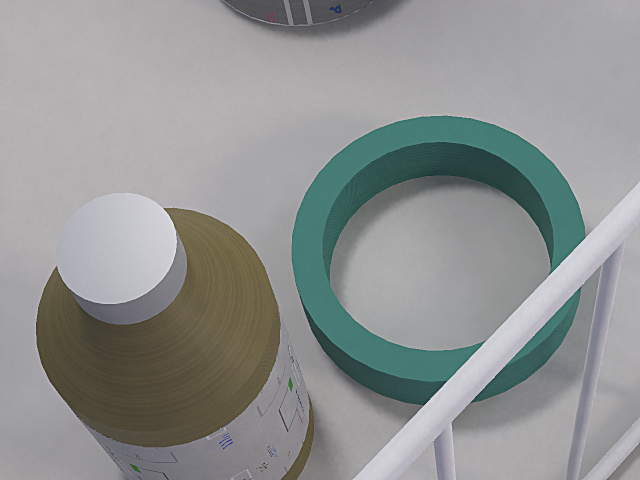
Input: Need depth of the spot at pixel (58, 385) from the camera.
Output: Close to 14.7 inches.
Input: What is the distance between the camera and the spot at pixel (154, 111)?
Output: Estimated at 20.7 inches.
Input: Relative to the camera, is the spot at pixel (455, 35) farther off than the bottle located at (173, 345)?
Output: yes
Input: How much distance lies between the spot at pixel (115, 359) and the spot at pixel (223, 476), point to point?
Output: The distance is about 2.8 inches.
Input: dist the spot at pixel (353, 246) to the bottle located at (173, 345)?
Output: 5.8 inches
Input: Camera-wise, the spot at pixel (353, 246) or the spot at pixel (115, 359), which is closer?
Output: The spot at pixel (115, 359), by the look of it.
Input: Depth to the spot at pixel (223, 476), please.
Output: The spot at pixel (223, 476) sits about 16.2 inches away.
